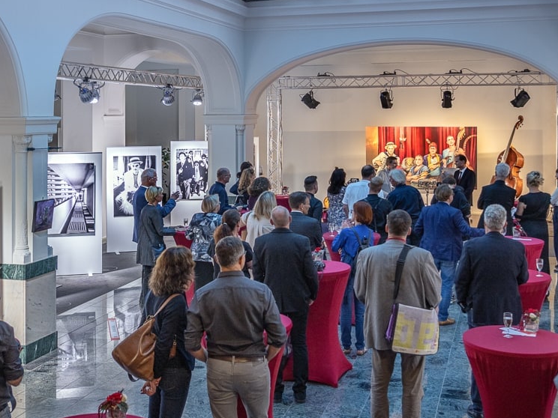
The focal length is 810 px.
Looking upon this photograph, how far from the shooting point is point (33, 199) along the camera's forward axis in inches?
297

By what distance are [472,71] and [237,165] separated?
24.7 ft

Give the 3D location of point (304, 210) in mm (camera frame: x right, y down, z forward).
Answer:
(221, 16, 6954)

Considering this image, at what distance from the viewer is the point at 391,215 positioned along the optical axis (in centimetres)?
504

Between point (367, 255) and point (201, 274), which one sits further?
point (201, 274)

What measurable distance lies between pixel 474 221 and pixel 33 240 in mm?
12347

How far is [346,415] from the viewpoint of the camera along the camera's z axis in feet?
19.4

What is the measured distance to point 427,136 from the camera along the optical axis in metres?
18.4

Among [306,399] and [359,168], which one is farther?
[359,168]

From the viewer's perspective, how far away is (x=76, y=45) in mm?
14136

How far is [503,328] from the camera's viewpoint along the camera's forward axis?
4879 millimetres

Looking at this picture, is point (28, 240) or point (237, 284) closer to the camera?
point (237, 284)

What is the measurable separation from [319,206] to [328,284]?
8.35 ft

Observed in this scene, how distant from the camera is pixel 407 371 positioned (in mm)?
5042

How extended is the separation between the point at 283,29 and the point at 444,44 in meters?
2.42

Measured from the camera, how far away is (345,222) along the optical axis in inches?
356

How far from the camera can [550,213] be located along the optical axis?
1531 cm

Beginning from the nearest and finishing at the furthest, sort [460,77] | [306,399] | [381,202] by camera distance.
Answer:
1. [306,399]
2. [381,202]
3. [460,77]

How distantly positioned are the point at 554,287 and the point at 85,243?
6.44 metres

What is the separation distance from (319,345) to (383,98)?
38.2 ft

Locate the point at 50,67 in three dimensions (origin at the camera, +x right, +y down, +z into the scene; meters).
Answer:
(-2.19, -1.37, 7.72)

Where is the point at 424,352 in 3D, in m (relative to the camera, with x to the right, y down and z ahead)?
(0.87, 0.86, 4.89)

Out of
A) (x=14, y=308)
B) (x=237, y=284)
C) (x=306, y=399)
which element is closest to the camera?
(x=237, y=284)
